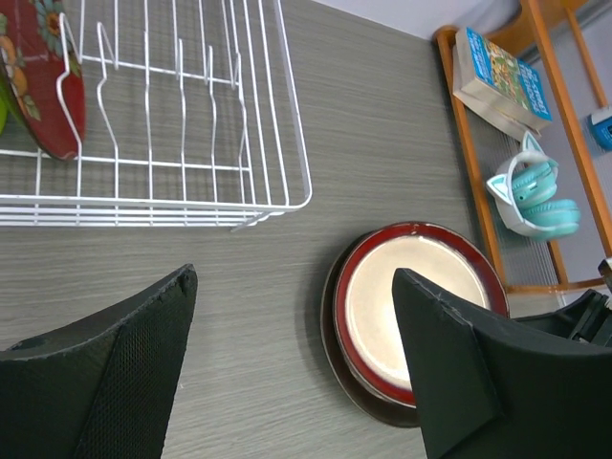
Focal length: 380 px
- dist the surface at (439, 42) to the surface at (450, 163): 24.5 cm
- the surface at (82, 302) camera depth: 31.6 cm
- farther target (the surface at (439, 42), the surface at (119, 254)): the surface at (439, 42)
- 3D distance between the surface at (437, 29) and the surface at (210, 113): 48.8 cm
- camera range to the surface at (210, 113): 43.1 cm
- the surface at (450, 163) observed depth: 61.1 cm
- farther-by the surface at (437, 29) vs the surface at (350, 61): 10.7 cm
